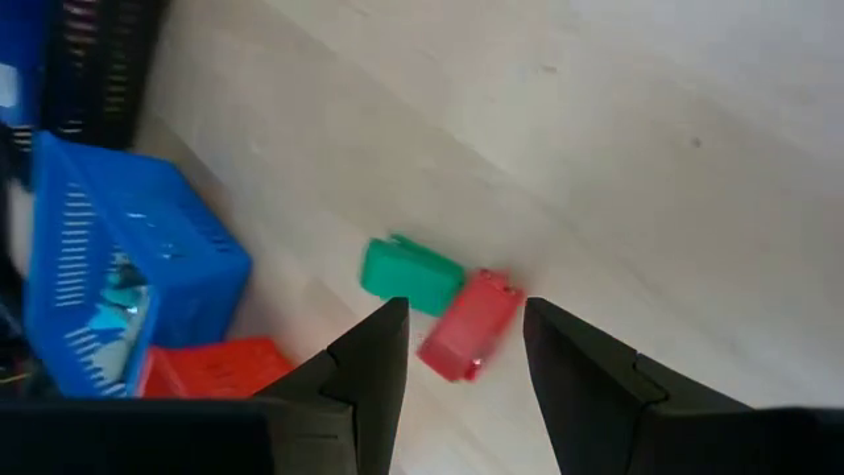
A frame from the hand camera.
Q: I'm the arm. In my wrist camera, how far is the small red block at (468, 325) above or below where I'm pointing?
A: down 1.6 centimetres
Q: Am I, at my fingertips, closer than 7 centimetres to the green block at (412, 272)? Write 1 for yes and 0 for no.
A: 1
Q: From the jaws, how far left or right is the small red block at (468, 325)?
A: right 0.3 centimetres
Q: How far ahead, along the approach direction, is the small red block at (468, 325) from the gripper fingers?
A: about 2.2 centimetres
